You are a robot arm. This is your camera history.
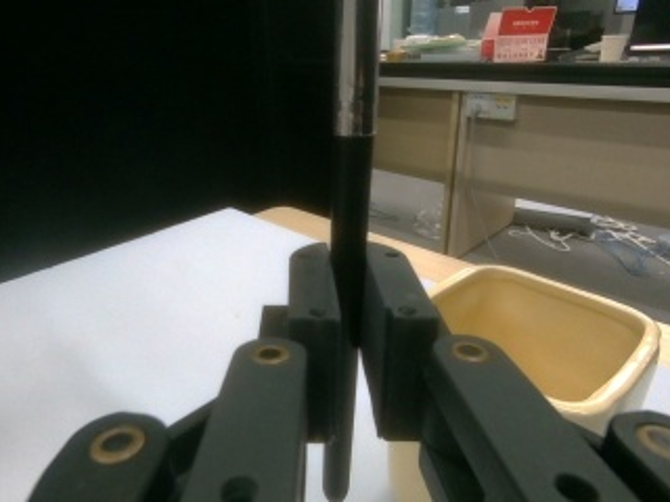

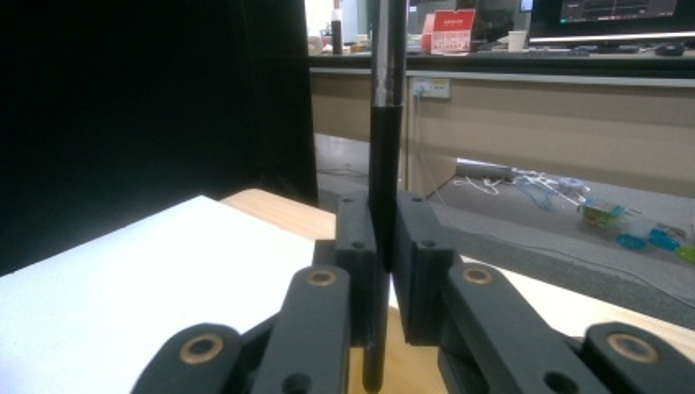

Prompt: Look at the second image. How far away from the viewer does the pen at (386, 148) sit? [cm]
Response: From the lens, the pen at (386, 148) is about 8.4 cm away.

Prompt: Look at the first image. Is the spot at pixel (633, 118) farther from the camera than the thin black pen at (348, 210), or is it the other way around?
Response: From the camera's viewpoint, the farther of the spot at pixel (633, 118) and the thin black pen at (348, 210) is the spot at pixel (633, 118).

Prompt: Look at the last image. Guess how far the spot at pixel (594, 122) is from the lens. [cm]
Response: The depth of the spot at pixel (594, 122) is 120.3 cm.

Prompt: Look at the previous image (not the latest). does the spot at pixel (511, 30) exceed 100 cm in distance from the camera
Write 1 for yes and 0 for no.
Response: 1

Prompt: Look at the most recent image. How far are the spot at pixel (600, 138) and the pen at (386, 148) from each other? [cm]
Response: Taking depth into account, the spot at pixel (600, 138) and the pen at (386, 148) are 143.8 cm apart.

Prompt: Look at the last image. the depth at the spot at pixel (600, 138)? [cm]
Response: The distance between the lens and the spot at pixel (600, 138) is 121.8 cm.

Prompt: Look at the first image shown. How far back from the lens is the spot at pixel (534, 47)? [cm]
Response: Seen from the camera, the spot at pixel (534, 47) lies at a depth of 156.2 cm.

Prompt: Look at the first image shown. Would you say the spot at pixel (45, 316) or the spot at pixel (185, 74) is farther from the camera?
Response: Depth comparison of the spot at pixel (45, 316) and the spot at pixel (185, 74): the farther is the spot at pixel (185, 74).

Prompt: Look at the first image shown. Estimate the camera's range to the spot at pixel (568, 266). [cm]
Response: The distance between the camera and the spot at pixel (568, 266) comes out to 175.4 cm.

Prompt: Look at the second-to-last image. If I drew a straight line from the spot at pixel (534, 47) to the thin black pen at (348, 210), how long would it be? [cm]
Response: The distance of the spot at pixel (534, 47) from the thin black pen at (348, 210) is about 176.1 cm.

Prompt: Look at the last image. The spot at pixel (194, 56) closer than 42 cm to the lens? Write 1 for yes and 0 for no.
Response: 0

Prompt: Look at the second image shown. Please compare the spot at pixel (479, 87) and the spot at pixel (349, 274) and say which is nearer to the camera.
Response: From the camera's viewpoint, the closer of the spot at pixel (479, 87) and the spot at pixel (349, 274) is the spot at pixel (349, 274).

